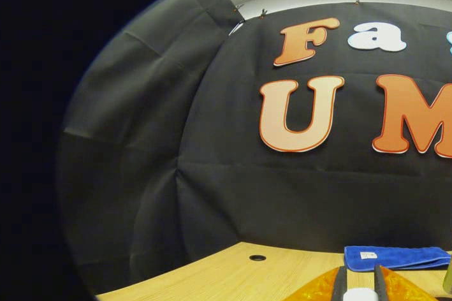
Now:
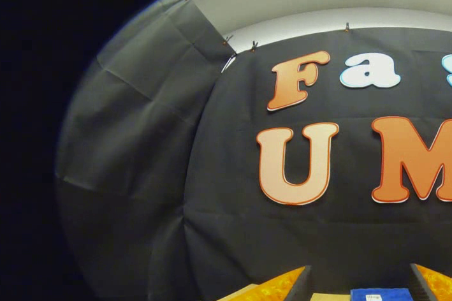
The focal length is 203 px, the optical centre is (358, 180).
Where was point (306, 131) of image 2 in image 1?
[311, 82]
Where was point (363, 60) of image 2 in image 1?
[371, 28]
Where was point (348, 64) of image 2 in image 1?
[356, 30]
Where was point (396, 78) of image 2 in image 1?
[402, 44]
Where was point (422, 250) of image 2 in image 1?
[418, 205]
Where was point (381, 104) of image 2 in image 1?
[386, 65]
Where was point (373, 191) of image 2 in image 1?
[373, 140]
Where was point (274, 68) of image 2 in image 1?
[283, 31]
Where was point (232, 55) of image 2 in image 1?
[240, 21]
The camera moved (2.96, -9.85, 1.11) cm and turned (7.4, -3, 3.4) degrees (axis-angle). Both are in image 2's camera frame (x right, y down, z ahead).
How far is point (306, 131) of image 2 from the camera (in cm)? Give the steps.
In image 1: (311, 82)
Lens distortion: too large to triangulate
Depth by eye ≈ 66.9 cm
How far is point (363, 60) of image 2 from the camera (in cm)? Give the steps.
In image 1: (371, 28)
Lens distortion: too large to triangulate
Depth by eye ≈ 72.9 cm
